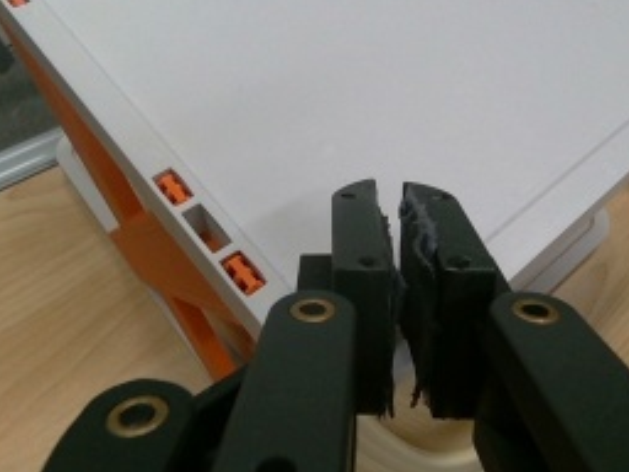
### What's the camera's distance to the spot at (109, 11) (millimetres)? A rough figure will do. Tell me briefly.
The estimated depth of the spot at (109, 11) from the camera is 150 mm.

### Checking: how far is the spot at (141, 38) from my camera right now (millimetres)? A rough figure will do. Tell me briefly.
The z-distance from the camera to the spot at (141, 38) is 144 mm.

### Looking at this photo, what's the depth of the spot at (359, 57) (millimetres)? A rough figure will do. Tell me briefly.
The spot at (359, 57) lies at roughly 144 mm from the camera.

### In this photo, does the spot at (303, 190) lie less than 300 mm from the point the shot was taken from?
Yes

